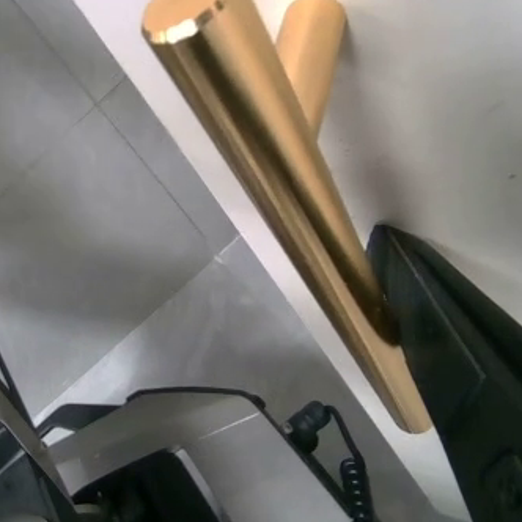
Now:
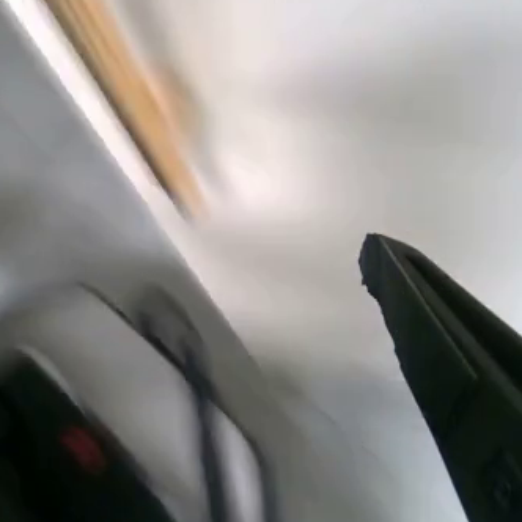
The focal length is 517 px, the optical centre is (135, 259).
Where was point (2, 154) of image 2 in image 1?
[187, 210]
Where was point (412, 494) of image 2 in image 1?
out of view
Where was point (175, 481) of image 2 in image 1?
out of view
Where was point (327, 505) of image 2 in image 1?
out of view
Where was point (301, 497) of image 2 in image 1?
out of view
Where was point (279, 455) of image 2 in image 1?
out of view
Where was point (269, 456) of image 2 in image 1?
out of view
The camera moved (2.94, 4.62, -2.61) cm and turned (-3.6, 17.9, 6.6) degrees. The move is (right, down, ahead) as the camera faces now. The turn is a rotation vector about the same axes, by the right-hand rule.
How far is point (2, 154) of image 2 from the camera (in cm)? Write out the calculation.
In image 1: (187, 210)
Lens distortion: small
With the camera's turn undone = (187, 210) rotated by (3.6, -17.9, -6.6) degrees = (16, 179)
Parallax in y = 179 - 154 = 25 px
Pixels from centre = 179 - 259 = -80 px
Depth = (focal length * move down - pixels from centre * move ahead) / parallax = (517 * 4.62 - (-80) * (-2.61)) / 25 = (2388.54 - 208.8) / 25 = 2179.74 / 25 = 87.2 cm
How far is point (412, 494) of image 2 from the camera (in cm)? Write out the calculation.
In image 1: out of view, so can't triangulate
Depth ≈ 61.3 cm
